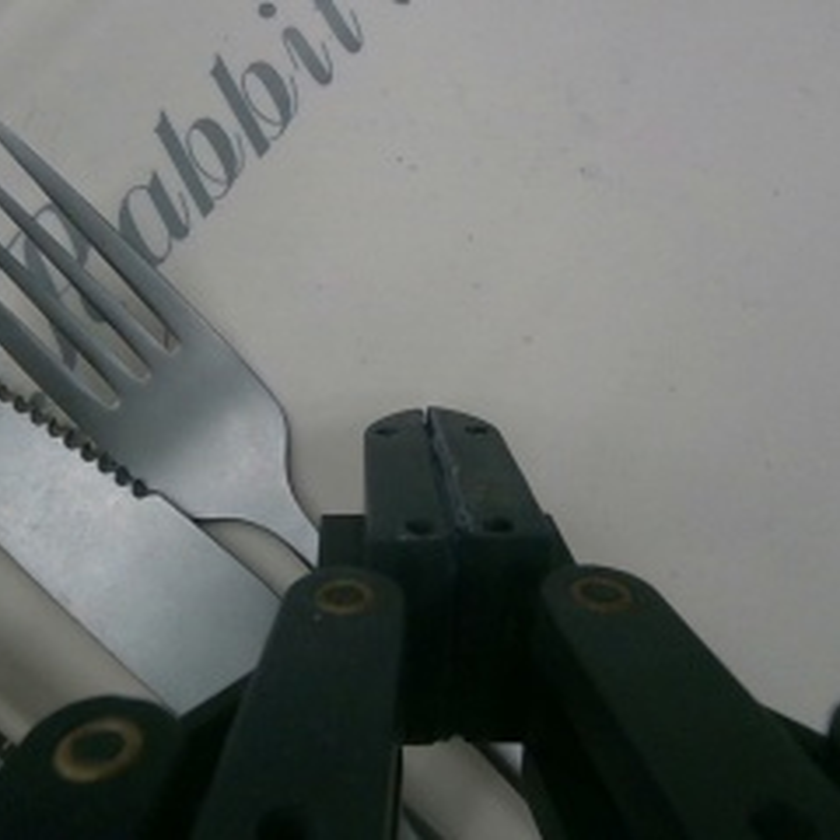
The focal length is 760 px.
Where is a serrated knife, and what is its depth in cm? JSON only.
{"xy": [124, 561], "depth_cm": 10.9}
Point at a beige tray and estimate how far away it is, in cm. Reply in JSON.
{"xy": [701, 239], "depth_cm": 12.4}
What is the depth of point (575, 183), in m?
0.124
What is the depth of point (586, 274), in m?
0.122
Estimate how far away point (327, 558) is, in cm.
8.1
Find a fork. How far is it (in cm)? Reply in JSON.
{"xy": [190, 428], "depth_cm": 11.4}
